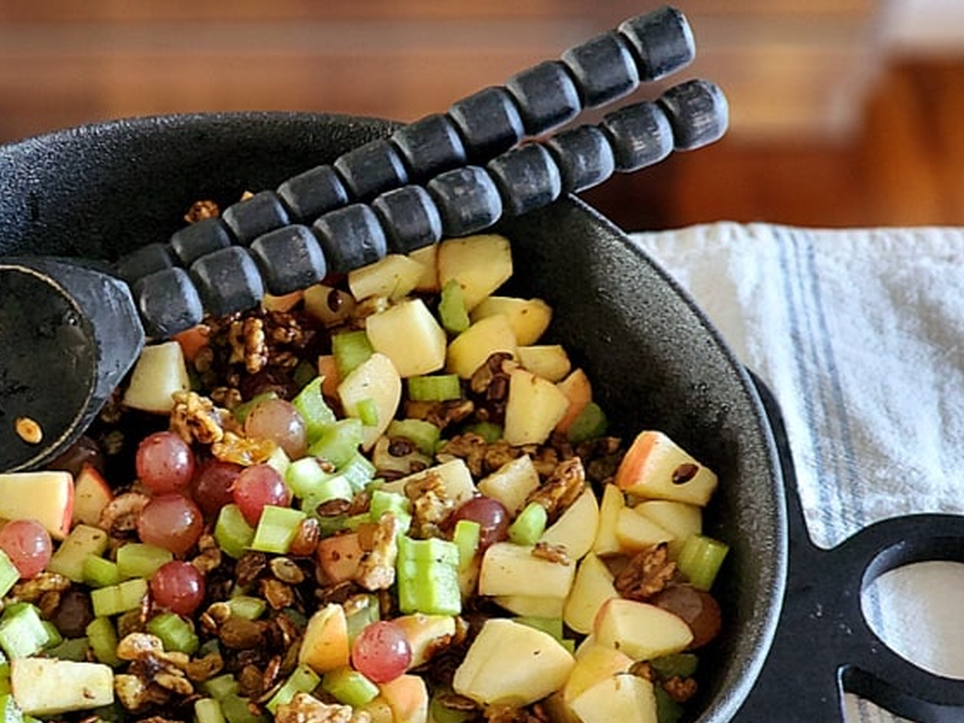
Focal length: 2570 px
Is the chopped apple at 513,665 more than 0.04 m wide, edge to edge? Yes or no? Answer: no
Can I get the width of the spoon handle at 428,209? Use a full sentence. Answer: Width-wise, the spoon handle at 428,209 comes in at 0.015 m.
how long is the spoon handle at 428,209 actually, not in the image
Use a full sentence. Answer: From one end to the other, the spoon handle at 428,209 is roughly 0.169 m.
